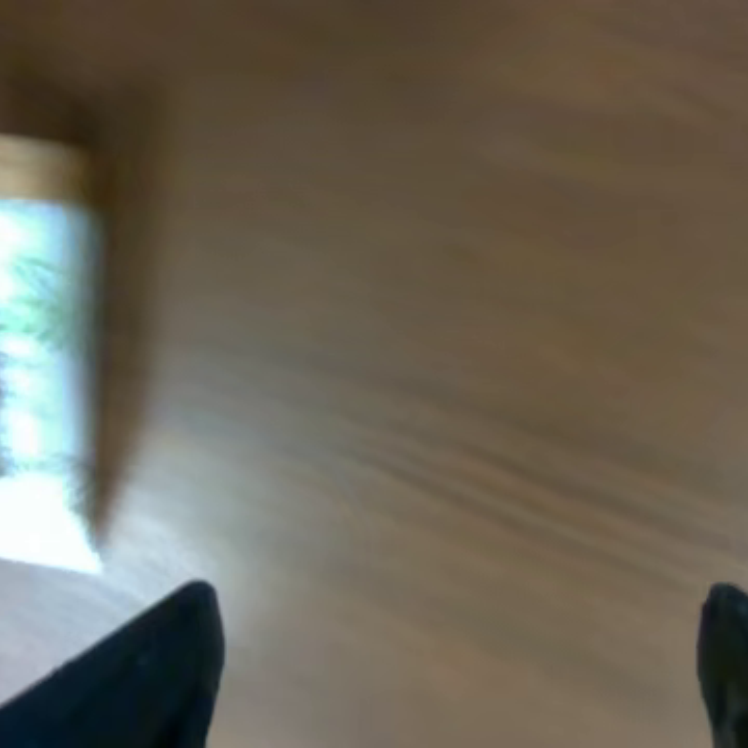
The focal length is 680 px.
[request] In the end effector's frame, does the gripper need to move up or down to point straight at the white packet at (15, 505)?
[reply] Down.
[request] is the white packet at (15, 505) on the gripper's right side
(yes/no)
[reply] No.
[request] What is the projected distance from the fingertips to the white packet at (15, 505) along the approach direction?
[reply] 0.189 m.
